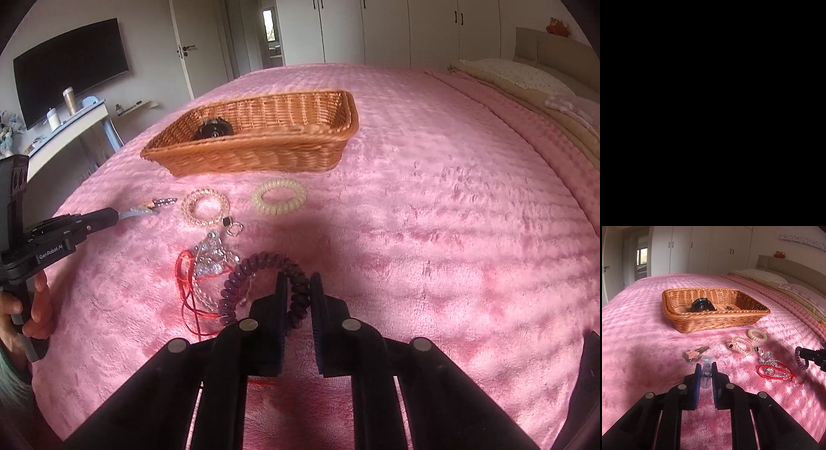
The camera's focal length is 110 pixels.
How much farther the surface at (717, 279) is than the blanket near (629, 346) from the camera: 82.7 cm.
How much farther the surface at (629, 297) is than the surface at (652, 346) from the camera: 19.7 cm.
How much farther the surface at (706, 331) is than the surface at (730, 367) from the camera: 6.9 cm.
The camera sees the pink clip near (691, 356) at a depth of 17.0 cm.
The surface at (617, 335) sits 17.6 cm from the camera.
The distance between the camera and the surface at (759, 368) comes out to 17.7 cm.
